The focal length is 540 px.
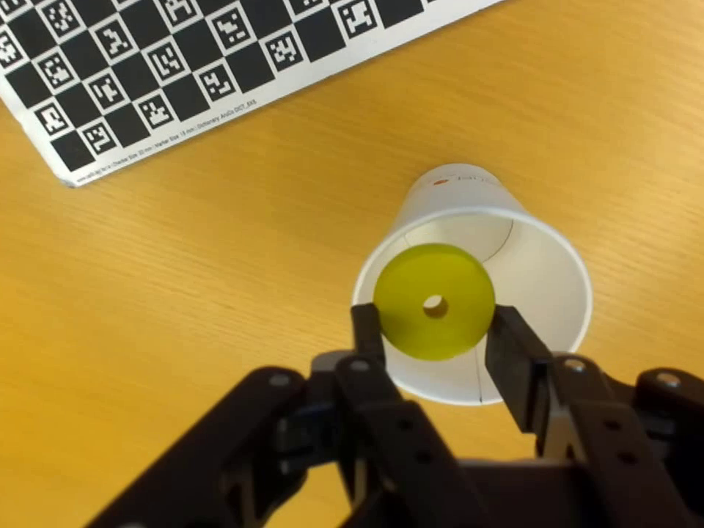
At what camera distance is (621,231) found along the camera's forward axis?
297 mm

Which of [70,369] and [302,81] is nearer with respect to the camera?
[302,81]

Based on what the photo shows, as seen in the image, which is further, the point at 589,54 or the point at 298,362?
the point at 298,362

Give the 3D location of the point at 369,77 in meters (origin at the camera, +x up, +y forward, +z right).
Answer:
(0.096, 0.278, 0.009)

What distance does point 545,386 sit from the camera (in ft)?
0.416

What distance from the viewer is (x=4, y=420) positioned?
17.15 inches

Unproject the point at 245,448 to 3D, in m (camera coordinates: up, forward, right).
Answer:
(-0.033, 0.097, -0.019)

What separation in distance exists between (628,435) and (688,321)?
265mm

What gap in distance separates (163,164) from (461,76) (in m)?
0.175

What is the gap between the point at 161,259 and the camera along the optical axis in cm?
34.5

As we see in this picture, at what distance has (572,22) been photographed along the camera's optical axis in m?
0.256

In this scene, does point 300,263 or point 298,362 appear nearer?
point 300,263

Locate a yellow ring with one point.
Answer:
(435, 265)

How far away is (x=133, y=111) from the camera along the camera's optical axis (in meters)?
0.295

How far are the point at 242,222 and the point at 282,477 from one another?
0.742 ft

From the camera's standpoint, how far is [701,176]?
0.279m

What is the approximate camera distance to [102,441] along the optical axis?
0.431 metres

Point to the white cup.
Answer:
[537, 286]

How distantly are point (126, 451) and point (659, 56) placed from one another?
1.471 ft
